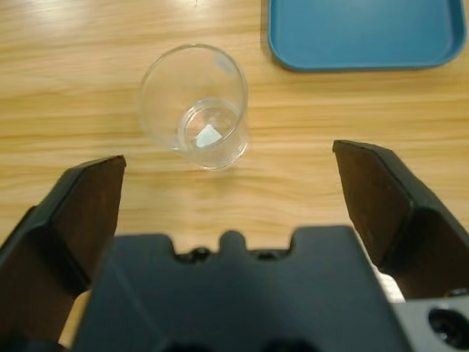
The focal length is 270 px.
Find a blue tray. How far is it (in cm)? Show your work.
Position in the image: (356, 3)
Opposite edges: (269, 5), (462, 5)
Size in the image = 462 - 269 = 193 px
Actual size ≈ 17.1 cm
Distance from the camera = focal length * actual size / size in the image = 270 * 17.1 / 193 = 23.9 cm
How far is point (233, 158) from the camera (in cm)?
23.7
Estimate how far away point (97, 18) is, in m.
0.29
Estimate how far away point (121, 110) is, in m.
0.27
